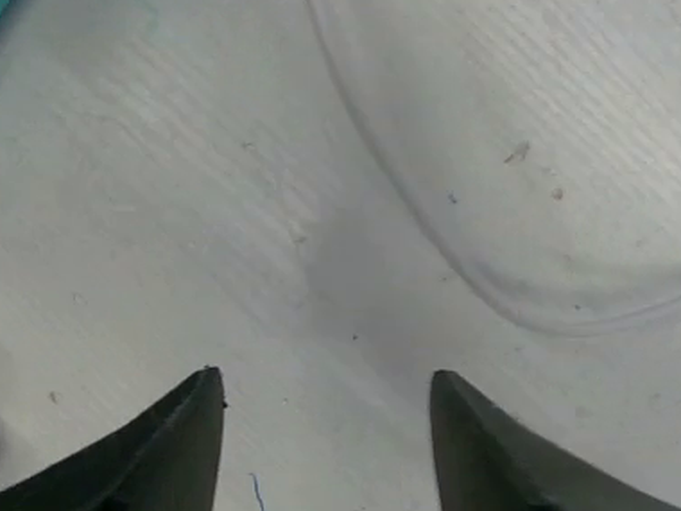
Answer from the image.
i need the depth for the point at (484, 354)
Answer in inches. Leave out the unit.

7.9

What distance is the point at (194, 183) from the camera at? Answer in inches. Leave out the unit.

7.9

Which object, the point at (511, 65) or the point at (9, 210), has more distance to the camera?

point at (9, 210)

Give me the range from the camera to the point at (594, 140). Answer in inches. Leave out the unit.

7.2

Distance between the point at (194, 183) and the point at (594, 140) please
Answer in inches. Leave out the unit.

4.3

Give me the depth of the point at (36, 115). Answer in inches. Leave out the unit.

8.0

